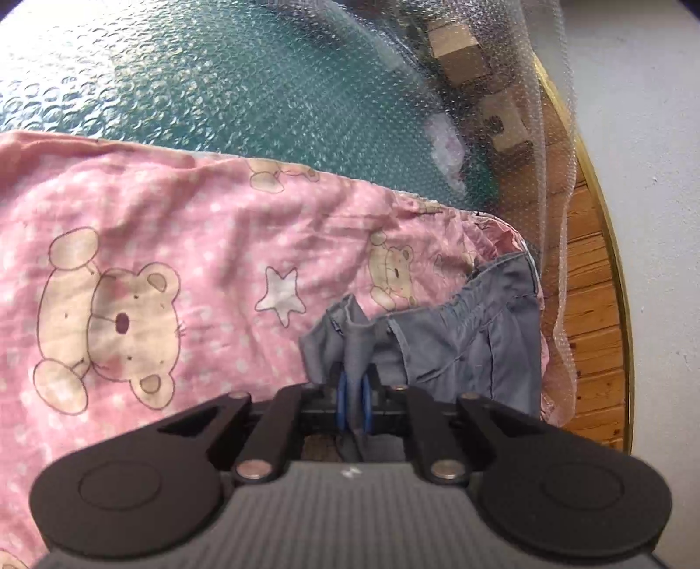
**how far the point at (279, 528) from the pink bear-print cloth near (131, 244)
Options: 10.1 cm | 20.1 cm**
10.1 cm

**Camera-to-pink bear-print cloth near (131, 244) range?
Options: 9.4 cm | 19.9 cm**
9.4 cm

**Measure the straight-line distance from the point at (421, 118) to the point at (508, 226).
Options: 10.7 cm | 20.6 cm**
20.6 cm

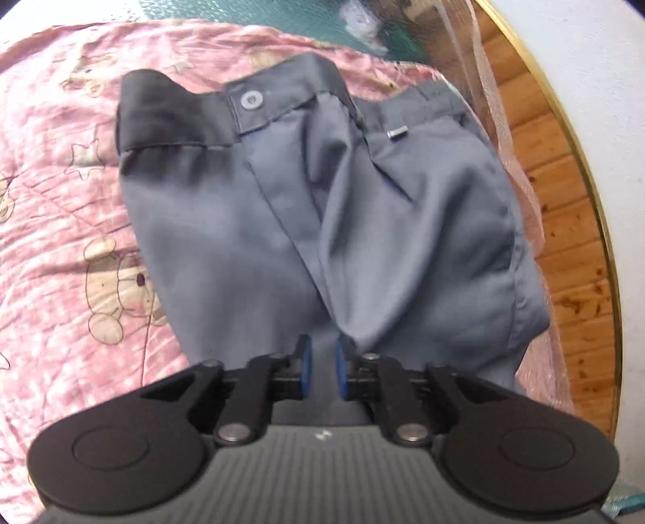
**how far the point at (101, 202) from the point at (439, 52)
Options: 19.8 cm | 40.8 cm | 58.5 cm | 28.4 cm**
58.5 cm

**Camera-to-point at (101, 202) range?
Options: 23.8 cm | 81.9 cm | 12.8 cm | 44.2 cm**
12.8 cm

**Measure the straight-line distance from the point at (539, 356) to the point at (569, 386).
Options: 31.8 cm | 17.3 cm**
17.3 cm

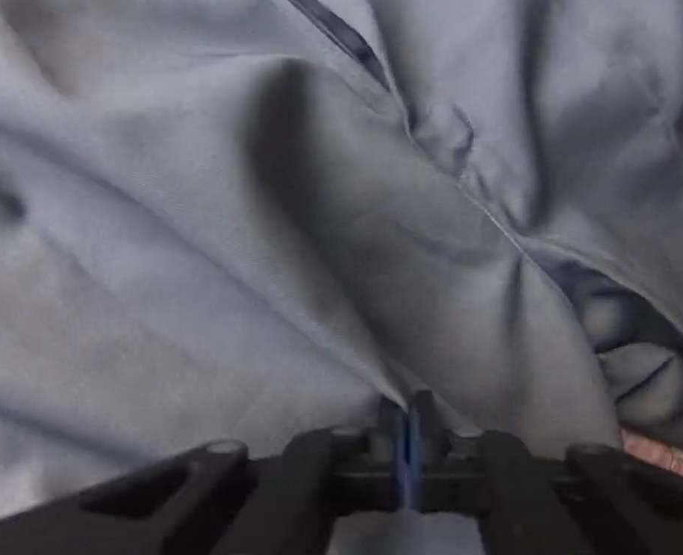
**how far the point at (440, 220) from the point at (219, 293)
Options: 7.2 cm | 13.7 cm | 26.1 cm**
7.2 cm

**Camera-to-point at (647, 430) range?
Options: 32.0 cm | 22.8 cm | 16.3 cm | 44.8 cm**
22.8 cm

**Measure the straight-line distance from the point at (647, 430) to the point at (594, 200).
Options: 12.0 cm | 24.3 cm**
12.0 cm

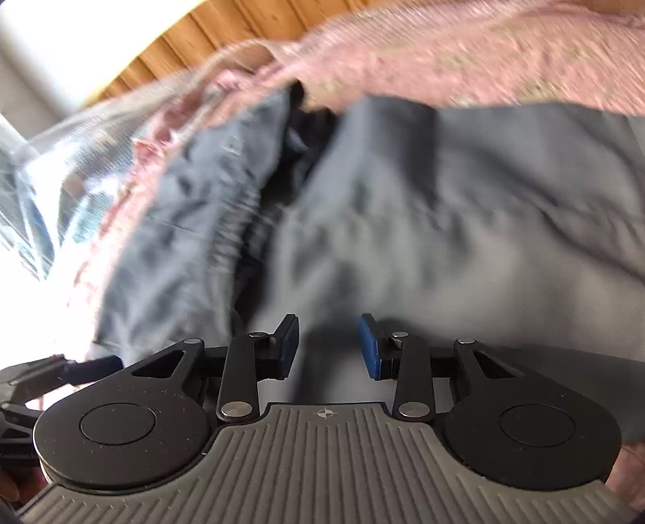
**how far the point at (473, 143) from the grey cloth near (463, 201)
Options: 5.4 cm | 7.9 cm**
5.4 cm

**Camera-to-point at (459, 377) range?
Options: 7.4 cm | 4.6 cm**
7.4 cm

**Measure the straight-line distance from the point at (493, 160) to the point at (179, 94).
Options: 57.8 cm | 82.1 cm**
57.8 cm

